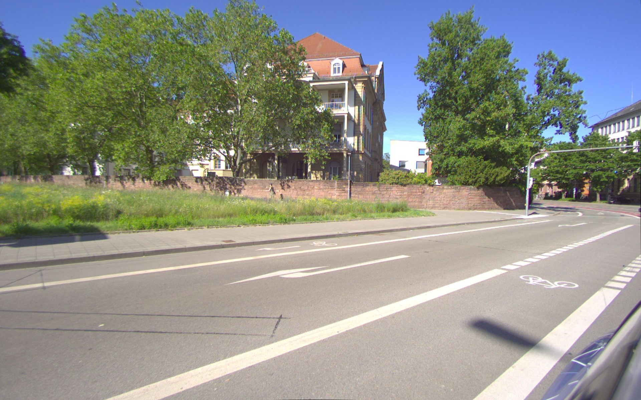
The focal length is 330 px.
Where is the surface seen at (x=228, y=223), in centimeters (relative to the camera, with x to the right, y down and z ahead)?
(-336, 102, 1266)

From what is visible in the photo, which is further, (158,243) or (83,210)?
(83,210)

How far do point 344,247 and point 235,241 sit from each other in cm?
318

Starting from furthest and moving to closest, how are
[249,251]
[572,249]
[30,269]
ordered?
[572,249], [249,251], [30,269]

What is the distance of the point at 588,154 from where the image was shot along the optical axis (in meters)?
73.3

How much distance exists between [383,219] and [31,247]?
14.1 metres

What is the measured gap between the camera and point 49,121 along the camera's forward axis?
35.8 m

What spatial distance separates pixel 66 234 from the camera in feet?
30.6

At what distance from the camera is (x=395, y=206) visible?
21776 millimetres

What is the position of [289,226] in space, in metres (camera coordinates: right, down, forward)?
(-1.05, 1.17, 13.26)

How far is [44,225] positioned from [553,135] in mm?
38371

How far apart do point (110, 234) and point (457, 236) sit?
38.9 ft

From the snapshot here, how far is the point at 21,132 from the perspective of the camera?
3453 cm

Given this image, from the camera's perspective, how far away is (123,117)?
119ft

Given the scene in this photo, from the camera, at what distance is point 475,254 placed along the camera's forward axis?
8.72 metres

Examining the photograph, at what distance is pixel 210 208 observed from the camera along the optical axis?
46.3ft

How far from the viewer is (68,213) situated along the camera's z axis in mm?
10757

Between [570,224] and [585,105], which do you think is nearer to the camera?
[570,224]

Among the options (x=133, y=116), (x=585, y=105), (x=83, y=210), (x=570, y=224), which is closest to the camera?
(x=83, y=210)

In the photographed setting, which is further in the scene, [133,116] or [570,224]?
[133,116]

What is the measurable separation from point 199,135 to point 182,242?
24.6 m

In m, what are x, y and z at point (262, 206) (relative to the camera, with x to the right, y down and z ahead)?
(-2.58, 0.46, 15.84)

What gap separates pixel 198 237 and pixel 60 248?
10.7ft
